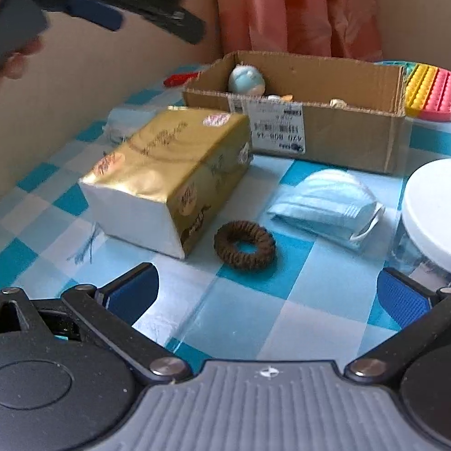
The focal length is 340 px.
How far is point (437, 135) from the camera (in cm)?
37.8
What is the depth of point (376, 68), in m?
0.380
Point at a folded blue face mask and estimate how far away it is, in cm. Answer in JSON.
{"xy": [327, 212], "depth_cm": 24.1}
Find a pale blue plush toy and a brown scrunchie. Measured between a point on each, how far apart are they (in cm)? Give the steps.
Pale blue plush toy: at (247, 80), depth ≈ 40.9 cm
Brown scrunchie: at (245, 245), depth ≈ 26.2 cm
Offset across the image ≈ 18.1 cm
Depth offset = 40.9 − 26.2 = 14.7 cm
Straight-line distance = √(offset across the image² + depth offset²) = √(18.1² + 14.7²) = 23.3 cm
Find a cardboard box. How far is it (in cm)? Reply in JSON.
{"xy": [354, 137], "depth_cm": 30.5}
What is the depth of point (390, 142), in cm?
29.5
